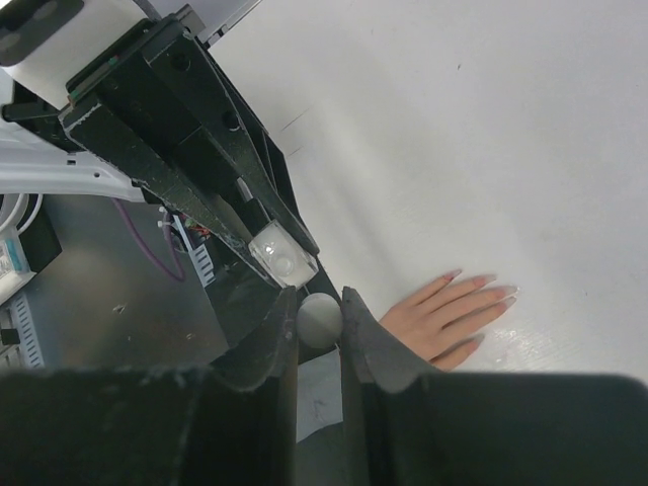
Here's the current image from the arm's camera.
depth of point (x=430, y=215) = 45.9 centimetres
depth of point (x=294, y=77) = 56.0 centimetres
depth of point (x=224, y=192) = 23.6 centimetres
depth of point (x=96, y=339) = 61.5 centimetres
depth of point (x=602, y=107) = 41.0 centimetres
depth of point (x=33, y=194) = 68.6 centimetres
